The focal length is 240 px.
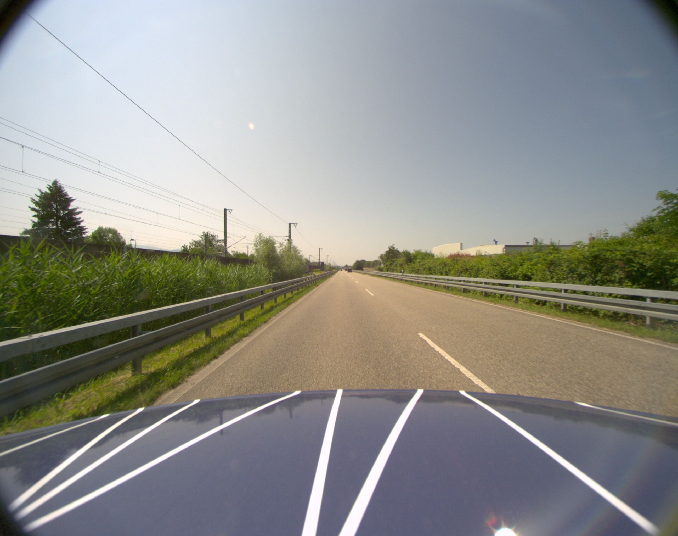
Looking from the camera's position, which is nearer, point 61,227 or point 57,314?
point 57,314

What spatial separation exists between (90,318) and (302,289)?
49.8ft

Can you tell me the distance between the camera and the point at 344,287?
67.2 ft

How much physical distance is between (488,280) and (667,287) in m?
6.91

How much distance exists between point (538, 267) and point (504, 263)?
5.72 ft

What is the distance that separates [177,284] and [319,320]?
175 inches

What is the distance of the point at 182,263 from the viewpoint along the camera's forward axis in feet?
26.5

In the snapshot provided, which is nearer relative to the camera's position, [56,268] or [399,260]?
[56,268]

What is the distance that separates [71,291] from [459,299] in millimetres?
12951

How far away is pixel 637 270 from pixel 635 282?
0.57 meters

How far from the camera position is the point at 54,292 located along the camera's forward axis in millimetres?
4587

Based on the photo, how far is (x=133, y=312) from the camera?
5.42 m

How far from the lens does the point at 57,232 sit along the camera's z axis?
5092 centimetres

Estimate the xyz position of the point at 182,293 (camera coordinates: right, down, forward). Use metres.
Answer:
(-4.81, 0.71, 7.26)

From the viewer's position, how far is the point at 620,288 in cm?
700

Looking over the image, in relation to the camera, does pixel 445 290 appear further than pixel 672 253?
Yes

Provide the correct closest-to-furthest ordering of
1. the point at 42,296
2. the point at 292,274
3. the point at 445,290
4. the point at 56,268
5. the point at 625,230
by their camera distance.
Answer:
the point at 42,296, the point at 56,268, the point at 625,230, the point at 445,290, the point at 292,274

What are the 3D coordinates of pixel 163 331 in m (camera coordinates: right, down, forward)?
(-4.88, 1.68, 6.58)

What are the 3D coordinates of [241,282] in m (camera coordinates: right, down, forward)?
(-4.96, 0.61, 11.93)

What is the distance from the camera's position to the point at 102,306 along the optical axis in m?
4.79

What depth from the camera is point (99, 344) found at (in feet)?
10.2

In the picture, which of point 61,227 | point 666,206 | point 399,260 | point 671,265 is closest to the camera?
point 671,265

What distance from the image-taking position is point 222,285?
963 centimetres
